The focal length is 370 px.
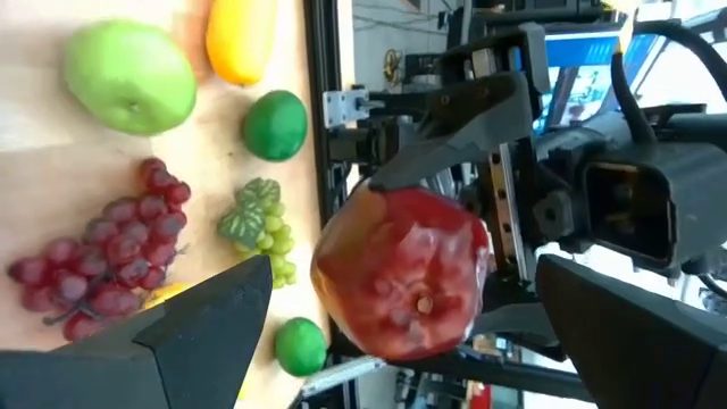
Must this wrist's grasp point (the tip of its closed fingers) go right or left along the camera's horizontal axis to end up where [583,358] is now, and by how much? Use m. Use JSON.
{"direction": "right", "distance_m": 0.040}

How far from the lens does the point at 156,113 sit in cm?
23.7

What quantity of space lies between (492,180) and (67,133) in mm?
269

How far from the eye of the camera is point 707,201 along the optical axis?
0.505 ft

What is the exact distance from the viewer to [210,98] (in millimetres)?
354

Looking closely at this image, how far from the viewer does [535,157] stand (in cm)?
19.1

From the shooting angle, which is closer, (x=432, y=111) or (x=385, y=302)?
(x=385, y=302)

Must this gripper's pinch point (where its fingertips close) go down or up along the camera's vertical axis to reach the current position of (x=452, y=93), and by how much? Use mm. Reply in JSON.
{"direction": "up", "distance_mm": 76}

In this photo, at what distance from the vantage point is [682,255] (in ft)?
0.511

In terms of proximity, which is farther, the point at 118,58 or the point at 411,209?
the point at 118,58

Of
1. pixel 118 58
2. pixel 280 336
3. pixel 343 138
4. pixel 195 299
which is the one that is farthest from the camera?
pixel 343 138

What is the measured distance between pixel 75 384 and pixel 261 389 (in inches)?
19.26

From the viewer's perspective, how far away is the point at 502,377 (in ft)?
1.884

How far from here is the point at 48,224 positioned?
231 mm

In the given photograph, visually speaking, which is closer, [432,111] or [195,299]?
[195,299]

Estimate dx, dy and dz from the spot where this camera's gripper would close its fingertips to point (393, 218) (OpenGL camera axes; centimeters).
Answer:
(0.0, 1.5, -3.1)

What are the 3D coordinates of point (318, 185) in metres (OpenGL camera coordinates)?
(-0.076, 0.036, -0.587)

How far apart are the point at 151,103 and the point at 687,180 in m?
0.286

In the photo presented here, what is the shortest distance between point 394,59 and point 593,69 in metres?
2.970

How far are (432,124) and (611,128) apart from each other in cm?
10.8

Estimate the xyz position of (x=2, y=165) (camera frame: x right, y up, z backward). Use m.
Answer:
(-0.207, 0.024, -0.208)

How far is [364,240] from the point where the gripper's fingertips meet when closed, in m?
0.034

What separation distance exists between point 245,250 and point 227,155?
0.332 feet

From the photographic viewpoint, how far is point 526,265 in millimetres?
207

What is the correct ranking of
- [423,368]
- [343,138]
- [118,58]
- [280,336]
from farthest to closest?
[423,368] → [343,138] → [280,336] → [118,58]

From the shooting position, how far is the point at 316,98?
1.779 feet

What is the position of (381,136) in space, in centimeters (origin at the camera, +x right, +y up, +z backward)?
(2.1, 10.4, -54.0)
